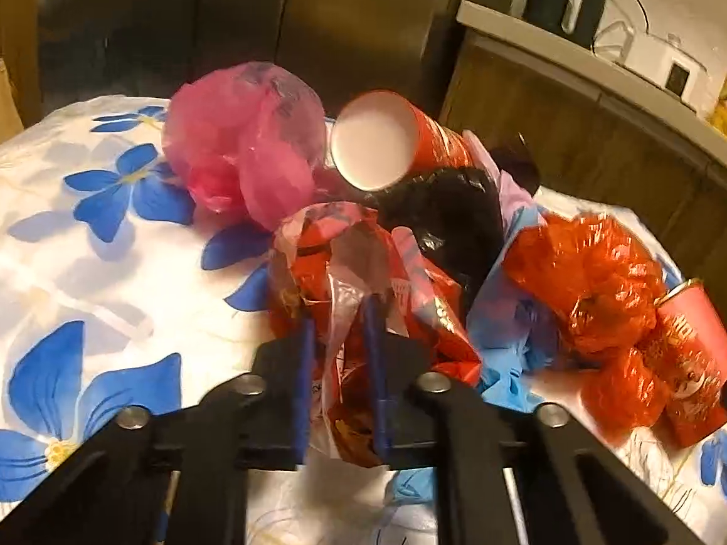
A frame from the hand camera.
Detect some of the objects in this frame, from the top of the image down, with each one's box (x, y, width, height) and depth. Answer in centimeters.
1. pink plastic bag: [163, 62, 163, 169]; 15.0 cm
2. red paper cup: [330, 90, 142, 101]; 19.6 cm
3. black plastic bag: [366, 167, 137, 150]; 16.2 cm
4. red plastic bag: [270, 202, 210, 265]; 12.3 cm
5. red plastic bag: [502, 214, 164, 143]; 14.1 cm
6. red plastic bag: [580, 347, 89, 94]; 13.2 cm

